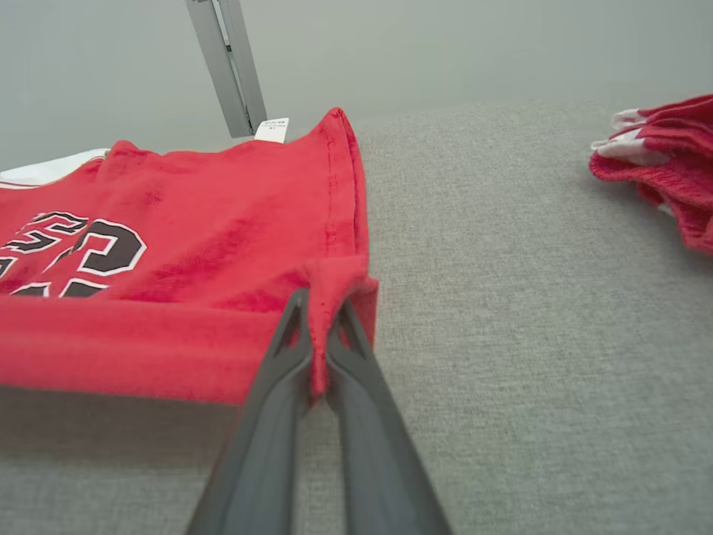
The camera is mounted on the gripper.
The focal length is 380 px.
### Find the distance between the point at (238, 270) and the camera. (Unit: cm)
20.1 centimeters

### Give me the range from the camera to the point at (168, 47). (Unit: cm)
57.5 centimeters

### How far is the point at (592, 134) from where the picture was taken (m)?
0.294 meters

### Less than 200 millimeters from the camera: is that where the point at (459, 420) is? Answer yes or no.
Yes

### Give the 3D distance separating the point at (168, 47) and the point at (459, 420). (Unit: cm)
68.5 centimeters

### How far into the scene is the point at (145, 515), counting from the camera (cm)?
12.9 centimeters

